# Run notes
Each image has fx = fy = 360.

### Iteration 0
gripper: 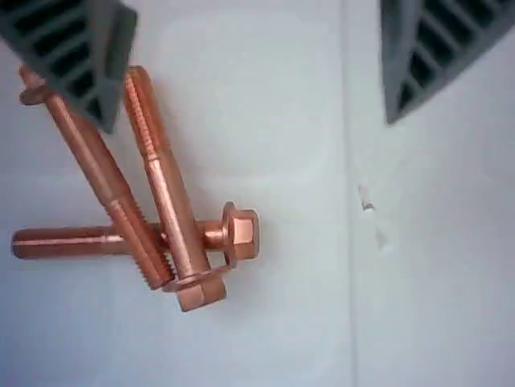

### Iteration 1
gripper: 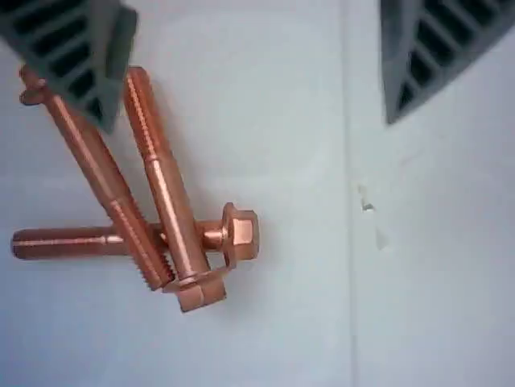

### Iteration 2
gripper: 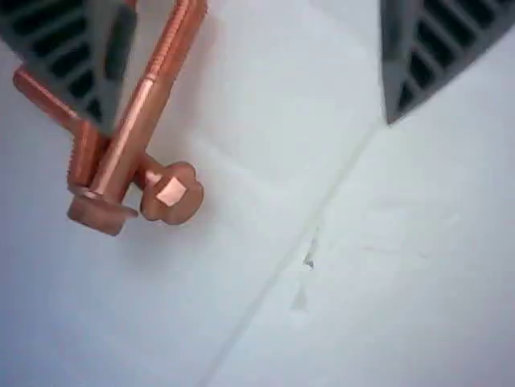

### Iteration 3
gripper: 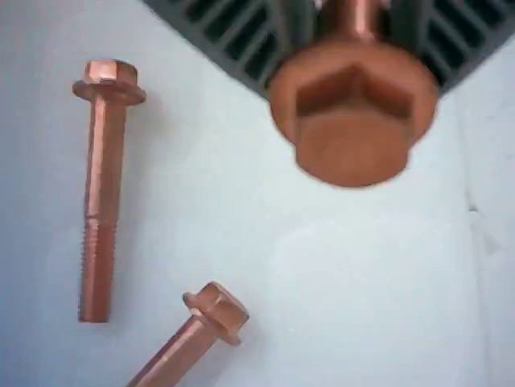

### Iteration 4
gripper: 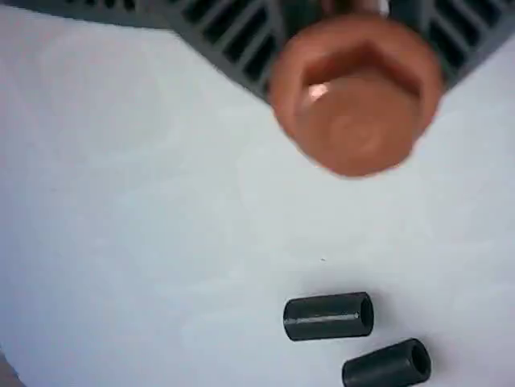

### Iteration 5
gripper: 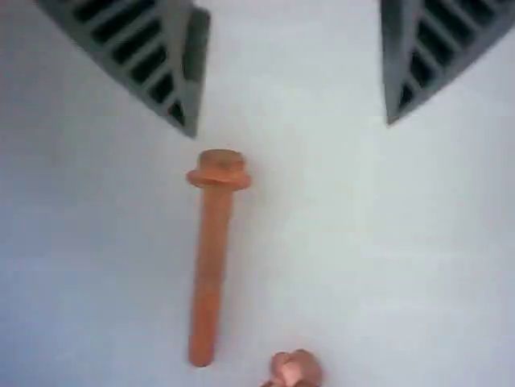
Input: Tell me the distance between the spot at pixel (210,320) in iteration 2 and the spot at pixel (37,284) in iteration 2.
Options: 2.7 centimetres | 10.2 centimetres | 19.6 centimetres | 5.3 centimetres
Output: 10.2 centimetres
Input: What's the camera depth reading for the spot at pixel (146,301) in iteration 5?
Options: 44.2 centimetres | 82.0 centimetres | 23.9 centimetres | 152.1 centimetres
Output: 23.9 centimetres
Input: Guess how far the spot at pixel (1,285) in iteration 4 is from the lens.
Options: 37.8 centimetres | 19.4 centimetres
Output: 19.4 centimetres
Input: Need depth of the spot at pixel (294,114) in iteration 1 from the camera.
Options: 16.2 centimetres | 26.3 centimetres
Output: 26.3 centimetres
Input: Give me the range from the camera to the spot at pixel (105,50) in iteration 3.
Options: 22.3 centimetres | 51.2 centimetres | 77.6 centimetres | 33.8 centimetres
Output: 22.3 centimetres
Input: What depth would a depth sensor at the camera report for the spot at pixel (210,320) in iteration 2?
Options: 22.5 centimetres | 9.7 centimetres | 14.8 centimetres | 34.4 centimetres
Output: 22.5 centimetres
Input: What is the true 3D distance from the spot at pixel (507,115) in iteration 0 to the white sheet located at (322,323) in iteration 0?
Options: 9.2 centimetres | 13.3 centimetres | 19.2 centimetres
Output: 19.2 centimetres
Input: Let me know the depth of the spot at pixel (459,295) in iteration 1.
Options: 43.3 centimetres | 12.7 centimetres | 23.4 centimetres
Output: 23.4 centimetres
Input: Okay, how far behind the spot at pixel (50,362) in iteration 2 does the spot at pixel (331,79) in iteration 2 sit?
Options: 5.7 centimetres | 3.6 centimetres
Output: 3.6 centimetres
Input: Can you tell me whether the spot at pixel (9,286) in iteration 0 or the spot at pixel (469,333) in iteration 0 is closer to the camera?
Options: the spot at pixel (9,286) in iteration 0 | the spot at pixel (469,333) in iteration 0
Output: the spot at pixel (469,333) in iteration 0
